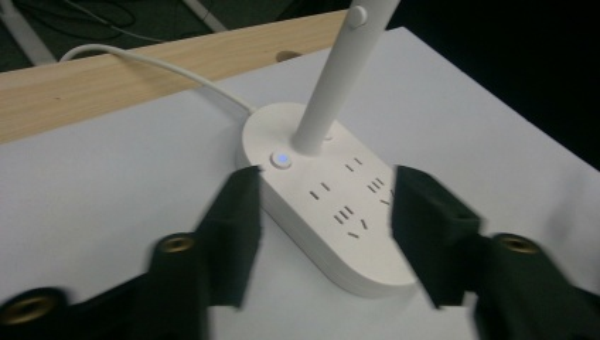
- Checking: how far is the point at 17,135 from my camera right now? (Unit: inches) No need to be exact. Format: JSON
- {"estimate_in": 9}
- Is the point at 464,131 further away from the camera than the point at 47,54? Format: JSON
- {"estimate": false}
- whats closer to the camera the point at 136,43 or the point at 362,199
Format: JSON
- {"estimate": "point at 362,199"}
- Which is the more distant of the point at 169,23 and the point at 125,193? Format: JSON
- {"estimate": "point at 169,23"}
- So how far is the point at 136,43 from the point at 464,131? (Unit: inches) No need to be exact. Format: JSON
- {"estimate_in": 58}
